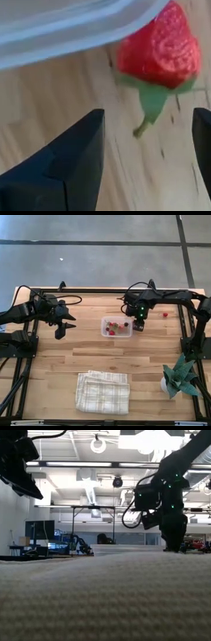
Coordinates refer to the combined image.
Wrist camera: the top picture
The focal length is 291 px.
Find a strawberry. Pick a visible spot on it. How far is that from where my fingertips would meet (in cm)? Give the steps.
Where the fingertips would meet: pixel (153, 121), depth ~ 10.9 cm
Strawberry: pixel (161, 52), depth ~ 9.6 cm
Ahead = object depth - fingertip depth = 9.6 - 10.9 = -1.3 cm
Right of the fingertips ~ 0.2 cm
Down from the fingertips ~ -2.5 cm
Straight-line distance = sqrt(ahead**2 + right**2 + down**2) = sqrt((-1.3)**2 + 0.2**2 + (-2.5)**2) = 2.8 cm
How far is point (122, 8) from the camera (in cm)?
11.4
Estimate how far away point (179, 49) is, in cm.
9.7
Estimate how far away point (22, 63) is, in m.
0.13
